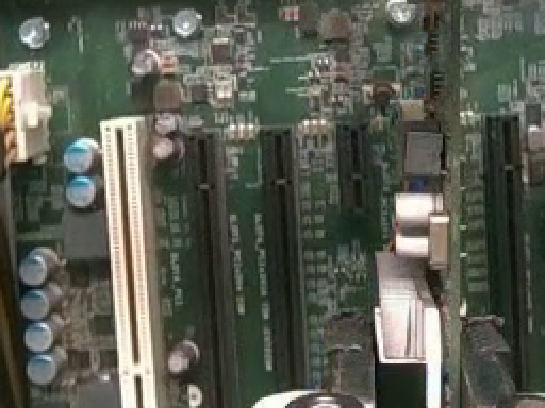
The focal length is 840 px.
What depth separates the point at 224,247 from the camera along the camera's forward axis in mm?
234

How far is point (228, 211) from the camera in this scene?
9.31 inches

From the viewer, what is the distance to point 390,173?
0.23 m

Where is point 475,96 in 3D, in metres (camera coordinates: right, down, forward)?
(0.057, -0.030, 0.227)

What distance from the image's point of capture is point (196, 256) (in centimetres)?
23.6

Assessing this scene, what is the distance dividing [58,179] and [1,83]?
0.04 metres

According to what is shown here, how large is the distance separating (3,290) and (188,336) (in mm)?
50

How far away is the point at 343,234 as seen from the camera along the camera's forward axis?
0.24m

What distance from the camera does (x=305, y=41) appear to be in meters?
0.23

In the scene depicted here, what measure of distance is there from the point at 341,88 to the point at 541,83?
0.06 meters

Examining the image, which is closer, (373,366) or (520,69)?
(373,366)

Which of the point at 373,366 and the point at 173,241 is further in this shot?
the point at 173,241

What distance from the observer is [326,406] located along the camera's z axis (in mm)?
115

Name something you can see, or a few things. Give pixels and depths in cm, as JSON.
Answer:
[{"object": "gpu", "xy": [407, 400], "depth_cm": 13.0}]

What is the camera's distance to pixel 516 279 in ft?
0.76

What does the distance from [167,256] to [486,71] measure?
4.01 inches

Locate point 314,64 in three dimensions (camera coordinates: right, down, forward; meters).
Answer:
(0.012, -0.038, 0.229)

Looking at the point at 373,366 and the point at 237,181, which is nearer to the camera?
the point at 373,366
